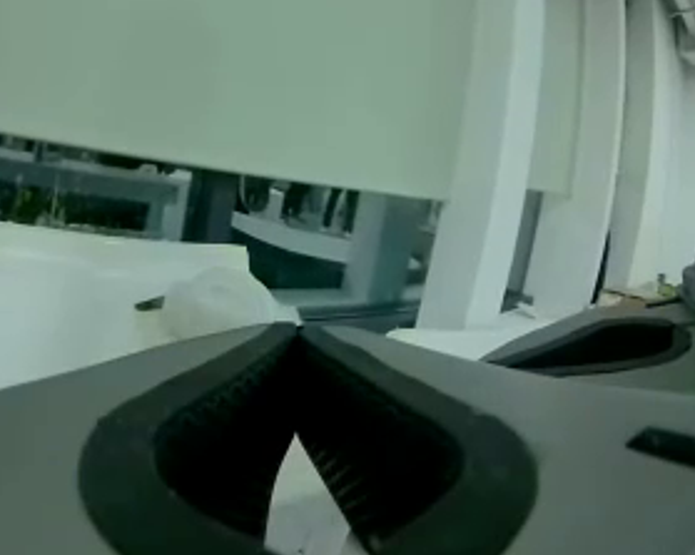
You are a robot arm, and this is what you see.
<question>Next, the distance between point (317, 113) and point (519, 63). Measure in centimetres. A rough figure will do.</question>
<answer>Approximately 84 cm.</answer>
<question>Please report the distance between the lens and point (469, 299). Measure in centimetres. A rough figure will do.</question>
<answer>Roughly 145 cm.</answer>
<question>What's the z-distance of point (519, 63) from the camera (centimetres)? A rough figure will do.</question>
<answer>Point (519, 63) sits about 119 cm away.</answer>
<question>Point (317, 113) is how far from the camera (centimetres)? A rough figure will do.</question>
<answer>The camera is 95 cm from point (317, 113).</answer>
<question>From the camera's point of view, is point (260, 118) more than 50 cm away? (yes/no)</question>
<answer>yes</answer>
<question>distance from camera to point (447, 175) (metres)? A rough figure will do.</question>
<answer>Roughly 1.36 m from the viewpoint.</answer>
